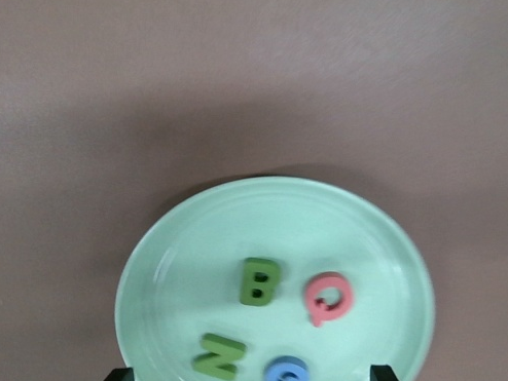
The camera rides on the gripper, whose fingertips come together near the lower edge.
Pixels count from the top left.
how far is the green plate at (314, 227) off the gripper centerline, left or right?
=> 3.4 cm right
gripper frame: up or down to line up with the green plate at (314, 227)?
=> up
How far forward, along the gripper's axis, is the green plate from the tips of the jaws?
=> 9.2 cm
